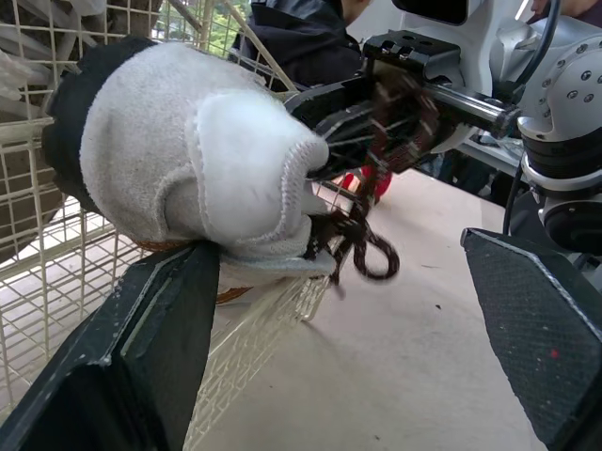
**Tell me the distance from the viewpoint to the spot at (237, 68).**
Approximately 0.097 m.

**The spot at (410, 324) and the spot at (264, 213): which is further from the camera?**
That's the spot at (410, 324).

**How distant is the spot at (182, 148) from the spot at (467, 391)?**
Just about 0.263 m.

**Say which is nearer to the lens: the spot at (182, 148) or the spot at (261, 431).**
Should be the spot at (182, 148).

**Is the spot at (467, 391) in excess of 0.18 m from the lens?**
yes

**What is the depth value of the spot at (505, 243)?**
Close to 0.083 m.

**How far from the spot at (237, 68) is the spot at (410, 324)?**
They're about 0.263 m apart.

